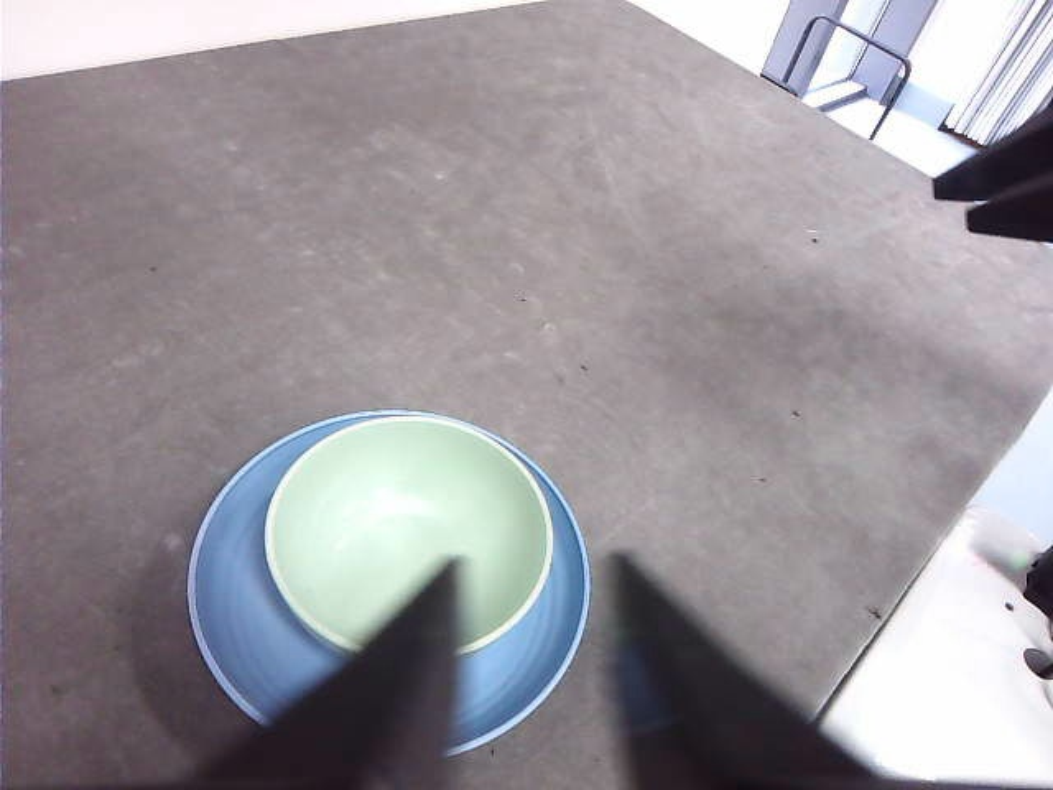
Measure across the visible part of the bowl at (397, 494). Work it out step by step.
True size ~ 13.7 cm
Opposite edges: (265, 529), (551, 537)
Apparent size = sqrt((551 - 265)**2 + (537 - 529)**2) = 286 px
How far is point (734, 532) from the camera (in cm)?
47.3
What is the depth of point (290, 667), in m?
0.333
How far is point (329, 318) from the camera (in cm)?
52.9
